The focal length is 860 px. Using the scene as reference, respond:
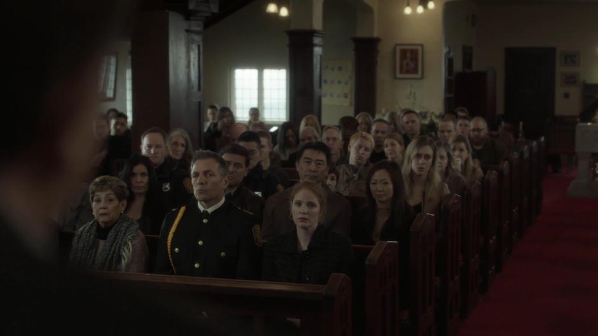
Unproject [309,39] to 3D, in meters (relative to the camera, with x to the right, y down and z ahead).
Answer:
(0.16, -1.91, 12.70)

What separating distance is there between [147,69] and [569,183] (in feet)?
30.7

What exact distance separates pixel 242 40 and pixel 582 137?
338 inches

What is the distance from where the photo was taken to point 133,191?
5.18 meters

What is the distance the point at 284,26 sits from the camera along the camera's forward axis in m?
18.7

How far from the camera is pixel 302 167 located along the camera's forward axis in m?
5.57

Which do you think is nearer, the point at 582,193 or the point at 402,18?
the point at 582,193

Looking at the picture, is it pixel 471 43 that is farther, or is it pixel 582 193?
pixel 471 43

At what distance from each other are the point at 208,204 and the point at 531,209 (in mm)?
6878

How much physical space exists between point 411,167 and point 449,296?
1083 mm

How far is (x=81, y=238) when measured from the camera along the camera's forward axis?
3.07 meters

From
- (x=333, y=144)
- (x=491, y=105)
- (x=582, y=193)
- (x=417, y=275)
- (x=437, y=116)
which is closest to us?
(x=417, y=275)

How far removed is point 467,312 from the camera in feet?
19.4

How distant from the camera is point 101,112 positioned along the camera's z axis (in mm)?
284

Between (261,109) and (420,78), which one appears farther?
(261,109)

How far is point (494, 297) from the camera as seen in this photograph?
6.55 metres

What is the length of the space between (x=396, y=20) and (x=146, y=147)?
10.6 m

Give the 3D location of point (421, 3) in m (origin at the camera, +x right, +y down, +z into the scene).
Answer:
(2.08, -2.79, 14.57)

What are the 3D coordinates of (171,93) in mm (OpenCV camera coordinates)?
(-1198, -702, 8062)

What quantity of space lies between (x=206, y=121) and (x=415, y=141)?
12.2 meters

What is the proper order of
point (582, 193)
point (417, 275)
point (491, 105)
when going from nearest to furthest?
point (417, 275)
point (582, 193)
point (491, 105)

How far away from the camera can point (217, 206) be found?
3984 mm

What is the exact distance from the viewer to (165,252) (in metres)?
3.89
